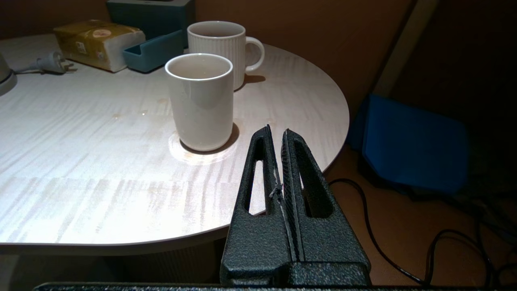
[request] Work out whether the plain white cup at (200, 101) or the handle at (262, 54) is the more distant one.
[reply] the handle
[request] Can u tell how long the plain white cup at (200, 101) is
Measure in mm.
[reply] 115 millimeters
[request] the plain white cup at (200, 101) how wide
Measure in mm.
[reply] 67 millimeters
